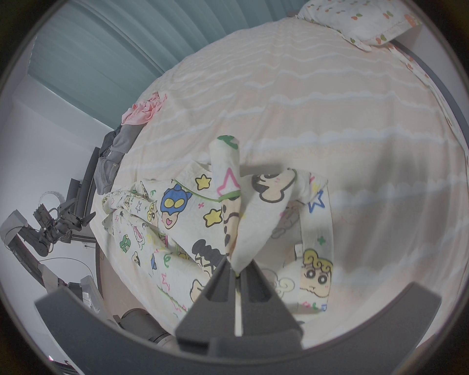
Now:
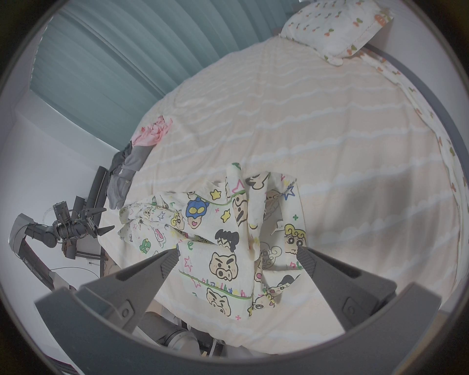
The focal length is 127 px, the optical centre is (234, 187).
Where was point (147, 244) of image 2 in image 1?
[127, 241]
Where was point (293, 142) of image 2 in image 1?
[324, 126]
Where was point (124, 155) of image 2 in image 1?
[115, 136]
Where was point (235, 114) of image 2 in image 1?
[241, 85]
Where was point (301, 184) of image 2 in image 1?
[334, 190]
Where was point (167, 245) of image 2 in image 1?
[145, 248]
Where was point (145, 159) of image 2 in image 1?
[134, 140]
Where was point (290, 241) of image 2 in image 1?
[309, 274]
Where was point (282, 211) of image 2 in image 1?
[302, 229]
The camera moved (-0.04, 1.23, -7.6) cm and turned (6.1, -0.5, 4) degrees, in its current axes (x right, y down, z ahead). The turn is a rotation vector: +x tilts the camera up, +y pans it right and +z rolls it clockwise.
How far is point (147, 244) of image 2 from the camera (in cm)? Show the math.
Same point in image 1: (127, 241)
Lens distortion: too large to triangulate
Estimated depth ≈ 29.4 cm
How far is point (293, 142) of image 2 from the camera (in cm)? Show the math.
Same point in image 1: (324, 126)
Lens distortion: too large to triangulate
Estimated depth ≈ 21.2 cm
